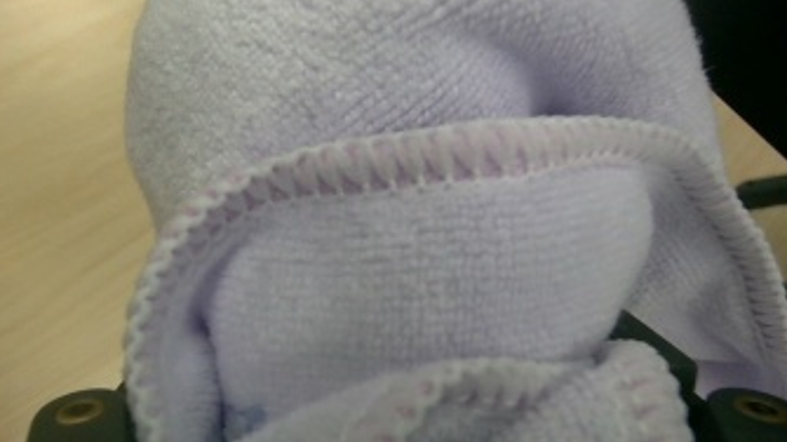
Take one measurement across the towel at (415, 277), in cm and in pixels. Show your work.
Physical size ≈ 10.5 cm
Endpoints: (146, 277), (778, 277)
Apparent size = 778 - 146 = 632 px
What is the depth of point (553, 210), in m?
0.067
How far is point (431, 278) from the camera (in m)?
0.066
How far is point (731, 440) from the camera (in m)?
0.064
